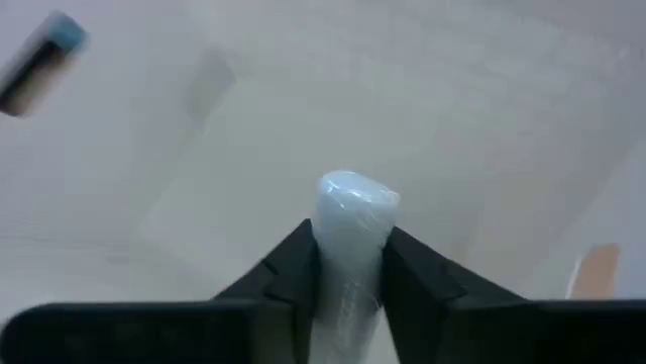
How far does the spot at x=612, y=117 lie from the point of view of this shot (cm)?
32.7 centimetres.
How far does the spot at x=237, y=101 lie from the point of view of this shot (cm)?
39.5 centimetres.
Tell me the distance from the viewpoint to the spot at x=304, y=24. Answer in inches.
15.9 inches.
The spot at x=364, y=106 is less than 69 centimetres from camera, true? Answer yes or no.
Yes.
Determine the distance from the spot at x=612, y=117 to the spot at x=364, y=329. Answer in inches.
14.8 inches.
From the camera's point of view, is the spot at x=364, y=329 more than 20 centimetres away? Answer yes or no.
No.
